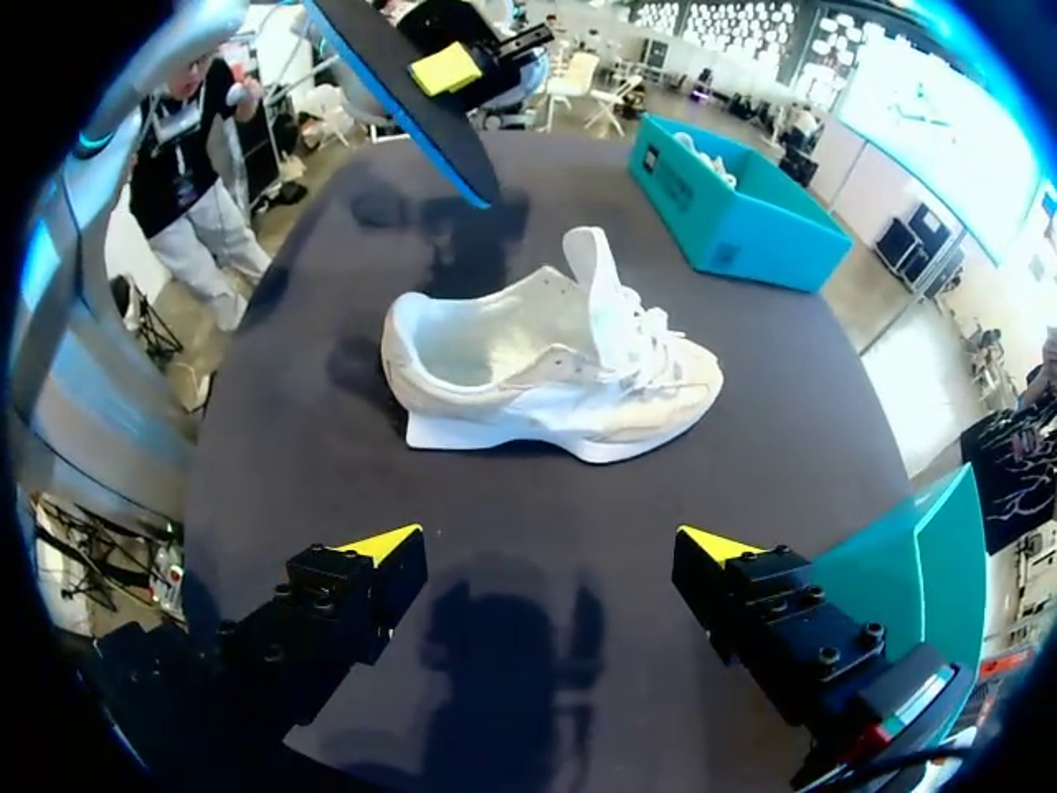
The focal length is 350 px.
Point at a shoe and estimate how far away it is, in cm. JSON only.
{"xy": [555, 359], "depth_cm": 20.6}
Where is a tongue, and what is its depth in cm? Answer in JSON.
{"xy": [585, 246], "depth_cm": 19.0}
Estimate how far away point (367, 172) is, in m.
0.525
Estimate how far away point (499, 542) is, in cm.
25.2
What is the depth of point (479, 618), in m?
0.221
